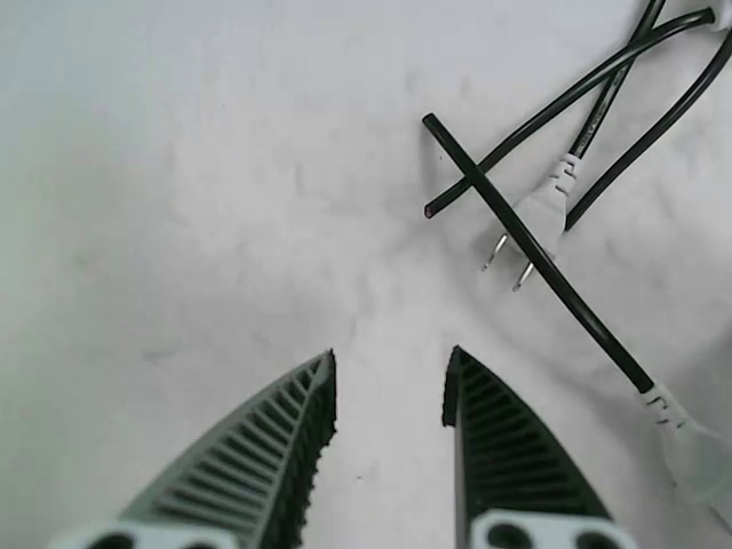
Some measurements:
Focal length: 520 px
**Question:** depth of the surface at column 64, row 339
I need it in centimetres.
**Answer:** Measured from the camera, the surface at column 64, row 339 is 18.5 cm away.

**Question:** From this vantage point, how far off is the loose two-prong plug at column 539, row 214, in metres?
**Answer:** The camera is separated from the loose two-prong plug at column 539, row 214 by 0.166 m.

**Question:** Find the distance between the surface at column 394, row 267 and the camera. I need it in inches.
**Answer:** Relative to the camera, the surface at column 394, row 267 sits at a depth of 6.8 in.

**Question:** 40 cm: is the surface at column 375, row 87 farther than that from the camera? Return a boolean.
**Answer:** False

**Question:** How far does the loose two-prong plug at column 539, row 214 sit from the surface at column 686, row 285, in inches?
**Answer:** A string stretched from the surface at column 686, row 285 to the loose two-prong plug at column 539, row 214 would measure 2.0 in.

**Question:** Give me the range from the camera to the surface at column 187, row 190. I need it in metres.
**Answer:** The camera sees the surface at column 187, row 190 at a depth of 0.183 m.

